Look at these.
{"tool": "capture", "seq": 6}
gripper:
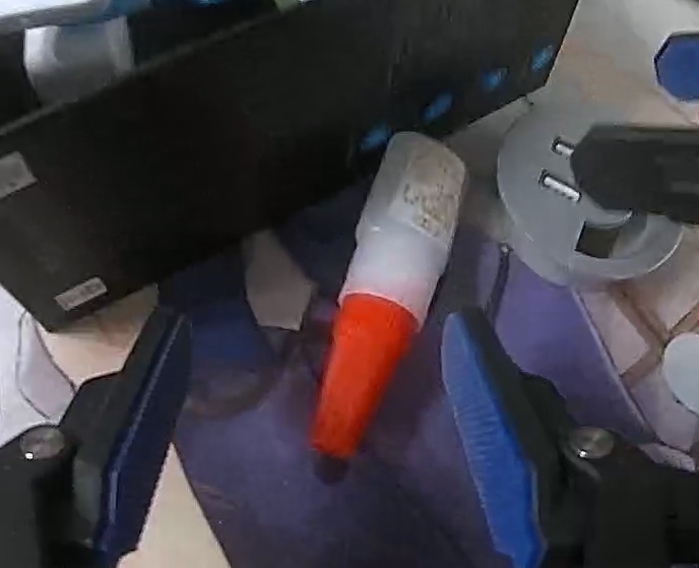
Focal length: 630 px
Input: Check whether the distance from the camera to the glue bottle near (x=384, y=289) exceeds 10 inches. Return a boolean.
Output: false
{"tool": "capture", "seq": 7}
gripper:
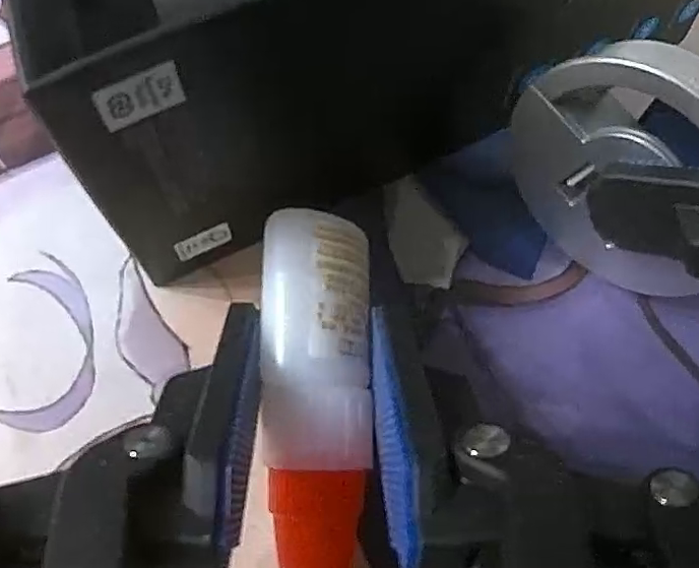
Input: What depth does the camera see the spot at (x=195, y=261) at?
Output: 5.4 inches
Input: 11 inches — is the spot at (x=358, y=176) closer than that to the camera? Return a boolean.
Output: true
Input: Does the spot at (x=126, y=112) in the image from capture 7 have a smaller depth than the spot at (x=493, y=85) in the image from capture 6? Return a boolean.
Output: true
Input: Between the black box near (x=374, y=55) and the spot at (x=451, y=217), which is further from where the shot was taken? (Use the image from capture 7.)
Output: the spot at (x=451, y=217)
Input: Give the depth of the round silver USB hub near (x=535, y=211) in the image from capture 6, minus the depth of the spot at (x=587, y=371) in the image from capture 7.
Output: 0.8 inches
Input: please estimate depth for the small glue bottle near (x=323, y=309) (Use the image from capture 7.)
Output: 4.5 inches
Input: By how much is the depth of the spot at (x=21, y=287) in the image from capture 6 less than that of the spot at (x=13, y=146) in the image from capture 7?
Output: 1.0 inches
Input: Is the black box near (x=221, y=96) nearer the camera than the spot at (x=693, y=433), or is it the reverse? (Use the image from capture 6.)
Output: the black box near (x=221, y=96)
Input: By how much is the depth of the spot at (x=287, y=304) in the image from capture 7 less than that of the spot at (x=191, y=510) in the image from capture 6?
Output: 1.0 inches
